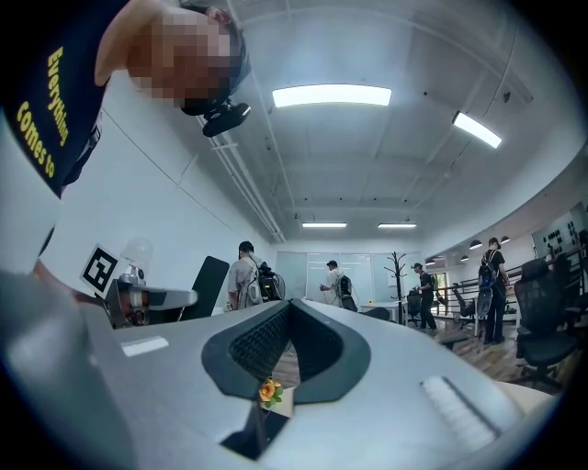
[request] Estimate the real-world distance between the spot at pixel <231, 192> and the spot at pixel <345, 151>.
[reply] About 254.5 cm.
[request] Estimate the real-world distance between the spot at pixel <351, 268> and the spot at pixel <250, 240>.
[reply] About 331.2 cm.
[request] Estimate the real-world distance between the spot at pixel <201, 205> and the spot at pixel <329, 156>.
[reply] About 264.3 cm.
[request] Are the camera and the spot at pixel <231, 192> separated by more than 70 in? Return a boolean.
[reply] True
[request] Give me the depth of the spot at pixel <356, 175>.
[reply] About 312.8 cm.
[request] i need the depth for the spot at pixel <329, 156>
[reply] About 272.6 cm.
